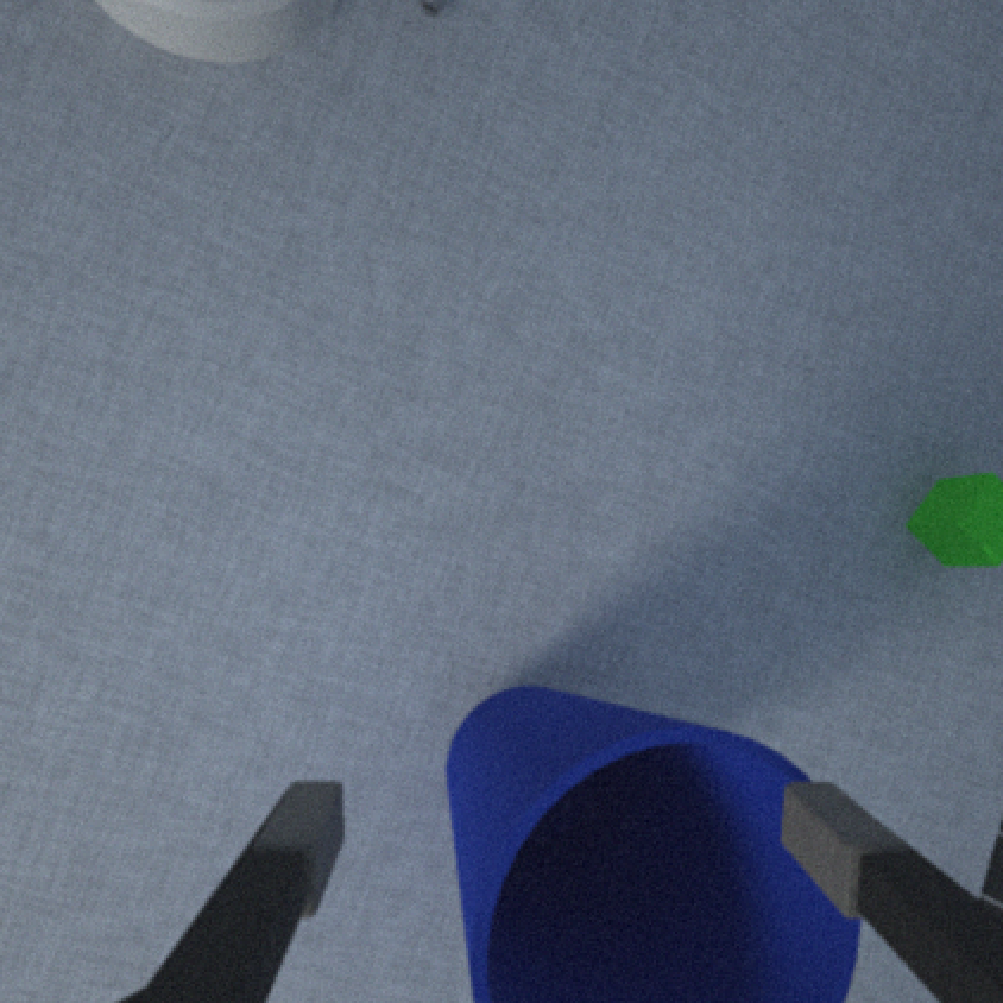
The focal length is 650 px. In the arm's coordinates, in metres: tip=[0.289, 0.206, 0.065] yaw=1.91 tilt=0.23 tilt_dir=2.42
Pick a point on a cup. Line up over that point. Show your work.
Cup: at (638, 916)
Where the gripper would land: (516, 758)
Offset right in the picture ≈ 0.040 m
Offset up in the picture ≈ -0.051 m
Picture right, in the arm's axes = (cos(yaw), sin(yaw)) = (cos(1.91), sin(1.91)) = (-0.333, 0.943)
Picture up, in the arm's axes = (-sin(yaw), cos(yaw)) = (-0.943, -0.333)
Move = offset right * picture right + offset up * picture up = 0.040 * (-0.333, 0.943) + (-0.051) * (-0.943, -0.333) = (0.035, 0.055) m
New position = tip + move = (0.289, 0.206) + (0.035, 0.055) = (0.324, 0.261) m
Length of the move = sqrt(0.035^2 + 0.055^2) = 0.065 m
Lined up already (within 0.02 m)? 0.065 >= 0.02, so no
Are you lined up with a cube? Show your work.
Cube: at (970, 521)
Where the gripper would land: (516, 758)
Offset right in the picture ≈ 0.185 m
Offset up in the picture ≈ 0.063 m
Picture right, in the arm's axes = (cos(yaw), sin(yaw)) = (cos(1.91), sin(1.91)) = (-0.333, 0.943)
Picture up, in the arm's axes = (-sin(yaw), cos(yaw)) = (-0.943, -0.333)
Move = offset right * picture right + offset up * picture up = 0.185 * (-0.333, 0.943) + 0.063 * (-0.943, -0.333) = (-0.121, 0.153) m
New position = tip + move = (0.289, 0.206) + (-0.121, 0.153) = (0.168, 0.359) m
Length of the move = sqrt((-0.121)^2 + 0.153^2) = 0.195 m
Lined up (within 0.02 m)? 0.195 >= 0.02, so no
